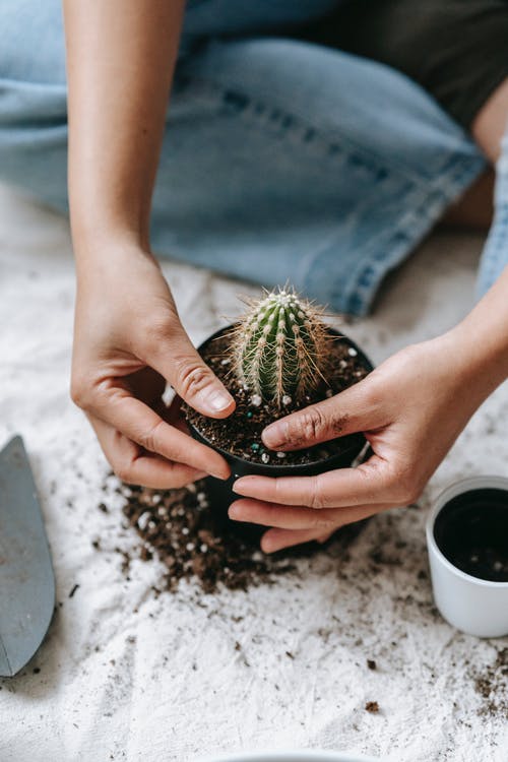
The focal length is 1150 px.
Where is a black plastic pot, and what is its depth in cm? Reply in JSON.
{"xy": [251, 468], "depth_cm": 55.4}
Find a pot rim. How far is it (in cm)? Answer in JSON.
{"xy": [291, 465], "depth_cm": 54.9}
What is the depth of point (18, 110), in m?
0.721
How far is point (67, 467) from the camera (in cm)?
68.1
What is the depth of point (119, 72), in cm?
60.9
